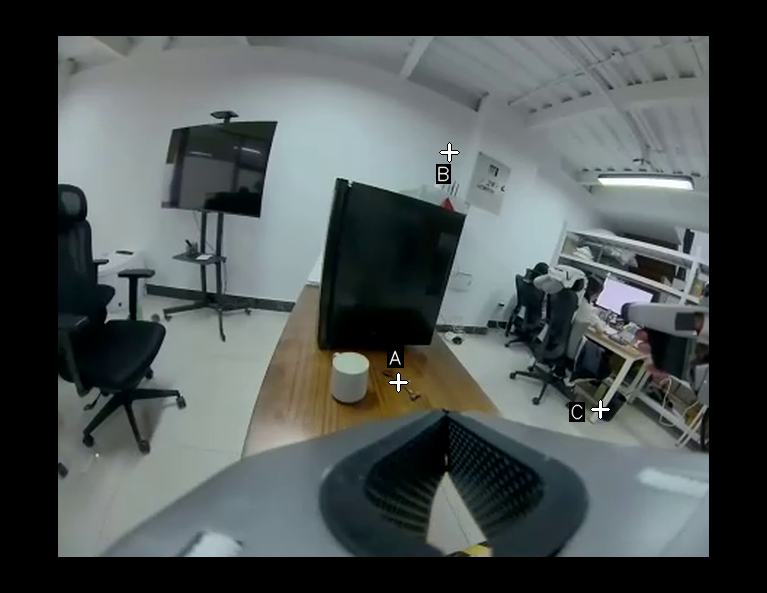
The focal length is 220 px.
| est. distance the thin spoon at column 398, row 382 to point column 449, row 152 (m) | 2.38 |
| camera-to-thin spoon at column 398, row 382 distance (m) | 0.59 |
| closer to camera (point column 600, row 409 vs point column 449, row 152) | point column 600, row 409 |
